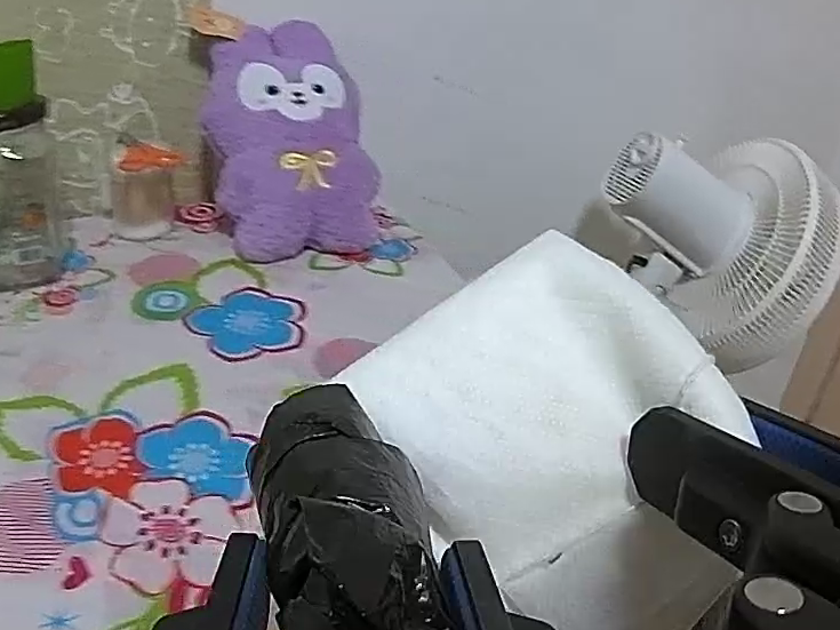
If the purple plush at x=280, y=113 shifted slightly right in the frame, would the horizontal distance between the purple plush at x=280, y=113 and the white fan at x=743, y=253 shrink?
Options: no | yes
Answer:
yes
Taking x as the pixel column, increasing rightward, which object would argmax over x return: the purple plush at x=280, y=113 or the white fan at x=743, y=253?
Options: the purple plush | the white fan
Answer:
the white fan
Turn the image a quarter turn anticlockwise: which of the white fan at x=743, y=253 or the purple plush at x=280, y=113 is then nearer the right-hand edge?
Options: the purple plush | the white fan
Answer:
the white fan
